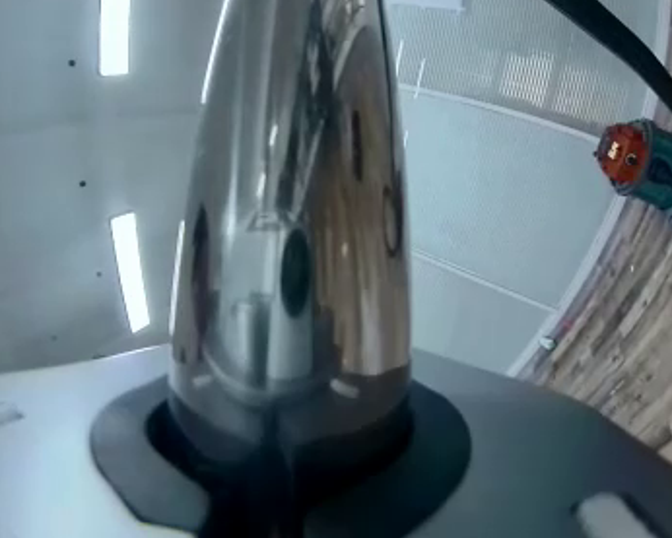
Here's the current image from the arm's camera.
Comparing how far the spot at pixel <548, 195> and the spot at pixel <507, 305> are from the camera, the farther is the spot at pixel <507, 305>.
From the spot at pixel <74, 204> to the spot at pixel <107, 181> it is 38 cm.
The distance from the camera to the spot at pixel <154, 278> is 324 cm.
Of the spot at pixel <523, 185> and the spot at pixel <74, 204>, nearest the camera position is the spot at pixel <523, 185>.
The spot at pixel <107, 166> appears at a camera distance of 208 cm.
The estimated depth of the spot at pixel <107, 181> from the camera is 216 cm.
